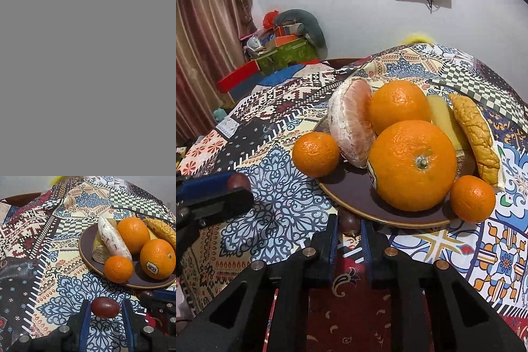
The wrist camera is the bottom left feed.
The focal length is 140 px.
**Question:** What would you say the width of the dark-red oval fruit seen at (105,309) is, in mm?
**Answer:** 26 mm

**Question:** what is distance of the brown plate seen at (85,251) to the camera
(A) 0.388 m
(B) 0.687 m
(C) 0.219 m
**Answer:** (C)

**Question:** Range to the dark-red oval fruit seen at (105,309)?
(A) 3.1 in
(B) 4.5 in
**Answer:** (B)

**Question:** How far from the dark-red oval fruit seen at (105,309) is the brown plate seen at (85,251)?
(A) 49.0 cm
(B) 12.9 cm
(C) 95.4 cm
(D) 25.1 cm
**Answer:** (B)

